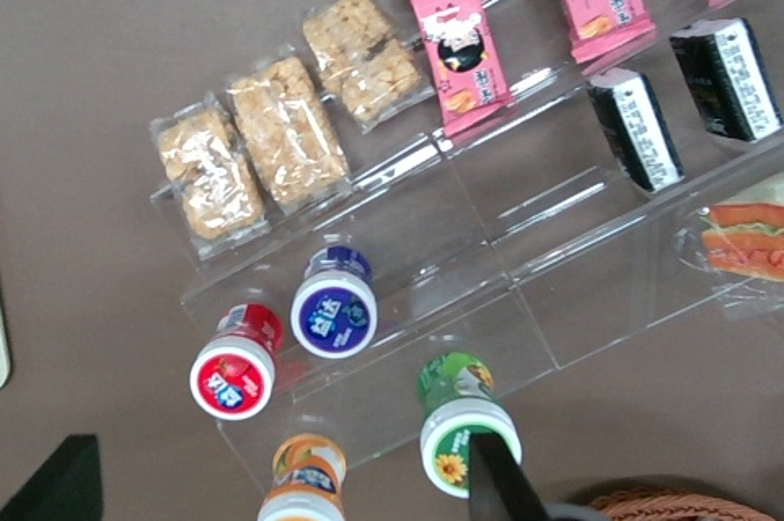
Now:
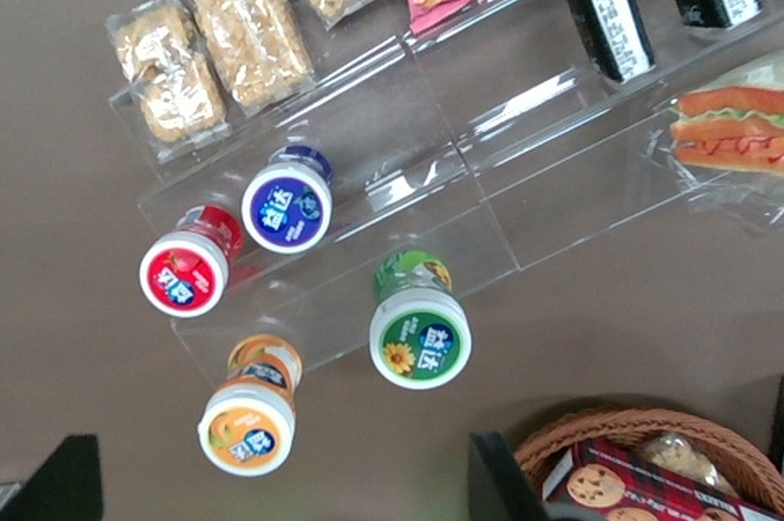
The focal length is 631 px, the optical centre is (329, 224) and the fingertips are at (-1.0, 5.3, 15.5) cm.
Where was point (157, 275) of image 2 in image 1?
[207, 380]
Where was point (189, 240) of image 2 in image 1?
[239, 345]
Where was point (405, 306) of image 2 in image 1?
[455, 419]
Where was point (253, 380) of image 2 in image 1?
[304, 487]
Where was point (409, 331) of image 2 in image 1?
[461, 443]
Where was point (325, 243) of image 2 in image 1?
[370, 347]
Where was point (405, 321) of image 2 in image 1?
[456, 434]
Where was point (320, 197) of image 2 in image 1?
[367, 305]
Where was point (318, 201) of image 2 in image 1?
[365, 309]
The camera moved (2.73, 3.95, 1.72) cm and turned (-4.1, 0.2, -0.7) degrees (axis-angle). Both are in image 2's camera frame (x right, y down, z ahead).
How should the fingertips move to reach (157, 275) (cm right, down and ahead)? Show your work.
Same point in image 1: (207, 380)
Lens distortion: small
With the camera's turn undone = (207, 380) rotated by (4.1, -0.2, 0.7) degrees = (205, 331)
Shift in y = 331 − 275 = 56 px
Pixels from centre = 331 − 224 = 107 px
Depth = (focal length × move down − pixels from centre × move ahead) / shift = (631 × 3.95 − 107 × 1.72) / 56 = (2492.45 − 184.04) / 56 = 2308.41 / 56 = 41.2 cm
Right of the camera = (x − centre x) × depth / focal length = (157 − 329) × 41.2 / 631 = -11.2 cm
Down from the camera = (y − centre y) × depth / focal length = (275 − 224) × 41.2 / 631 = 3.3 cm
Offset = (right, down, depth) − fingertips = (-11.2, 3.3, 41.2) − (-1.0, 5.3, 15.5) = (-10.2, -2.0, 25.7) cm
If I closed now, would that point be between the fingertips? no
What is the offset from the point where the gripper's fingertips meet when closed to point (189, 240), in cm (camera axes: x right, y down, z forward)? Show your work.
Same point in image 1: (239, 345)
Lens distortion: small
With the camera's turn undone = (239, 345) rotated by (4.1, -0.2, 0.7) degrees = (237, 298)
Shift in y = 298 − 240 = 58 px
Pixels from centre = 298 − 224 = 74 px
Depth = (focal length × move down − pixels from centre × move ahead) / shift = (631 × 3.95 − 74 × 1.72) / 58 = (2492.45 − 127.28) / 58 = 2365.17 / 58 = 40.8 cm
Right of the camera = (x − centre x) × depth / focal length = (189 − 329) × 40.8 / 631 = -9.1 cm
Down from the camera = (y − centre y) × depth / focal length = (240 − 224) × 40.8 / 631 = 1.0 cm
Offset = (right, down, depth) − fingertips = (-9.1, 1.0, 40.8) − (-1.0, 5.3, 15.5) = (-8.1, -4.3, 25.3) cm
If I closed now, would that point be between the fingertips? no
